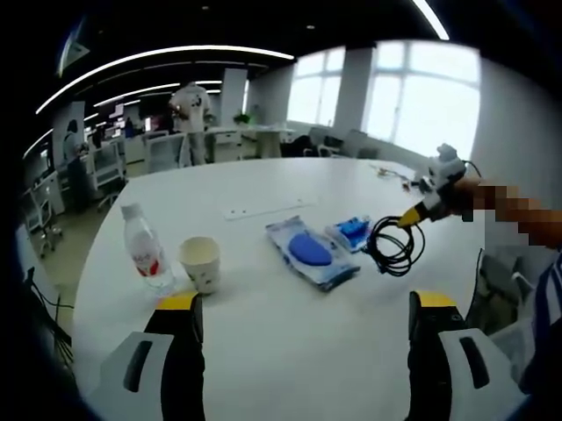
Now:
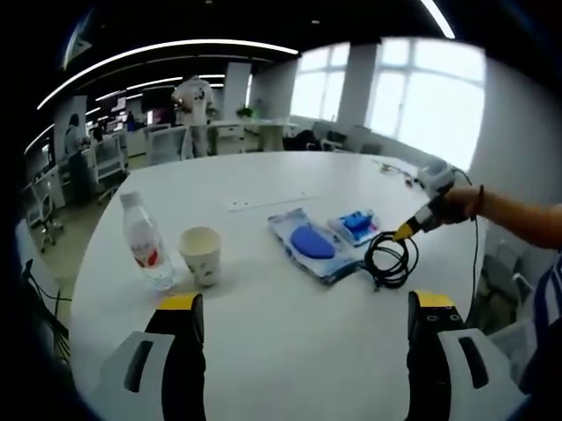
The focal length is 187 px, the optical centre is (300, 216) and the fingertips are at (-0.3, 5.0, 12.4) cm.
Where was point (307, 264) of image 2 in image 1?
[305, 271]
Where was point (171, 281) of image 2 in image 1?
[172, 289]
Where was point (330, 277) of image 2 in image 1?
[327, 284]
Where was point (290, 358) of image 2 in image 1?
[289, 362]
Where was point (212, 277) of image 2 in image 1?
[212, 285]
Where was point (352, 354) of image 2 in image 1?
[351, 358]
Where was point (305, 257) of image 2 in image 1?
[302, 264]
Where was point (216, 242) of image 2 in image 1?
[215, 251]
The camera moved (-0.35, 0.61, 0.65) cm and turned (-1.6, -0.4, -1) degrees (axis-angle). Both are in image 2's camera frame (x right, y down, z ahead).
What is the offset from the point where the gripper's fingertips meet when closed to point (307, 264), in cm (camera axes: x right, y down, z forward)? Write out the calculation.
In image 1: (305, 271)
Lens distortion: small
With the camera's turn undone = (305, 271) rotated by (1.6, 0.4, 1) degrees = (305, 265)
Parallax in x = 305 - 307 = -2 px, too small to triangulate
Estimated depth ≈ 33.8 cm
Right of the camera ≈ 1.3 cm
Down from the camera ≈ 9.0 cm
Offset = (right, down, depth) - fingertips = (1.3, 9.0, 33.8) - (-0.3, 5.0, 12.4) = (1.6, 4.0, 21.4) cm
Between the fingers? no
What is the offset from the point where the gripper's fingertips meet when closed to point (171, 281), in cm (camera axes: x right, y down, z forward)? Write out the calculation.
In image 1: (172, 289)
Lens distortion: too large to triangulate
Estimated depth ≈ 24.3 cm
Right of the camera ≈ -21.6 cm
Down from the camera ≈ 10.9 cm
Offset = (right, down, depth) - fingertips = (-21.6, 10.9, 24.3) - (-0.3, 5.0, 12.4) = (-21.3, 5.9, 11.9) cm
Between the fingers? no
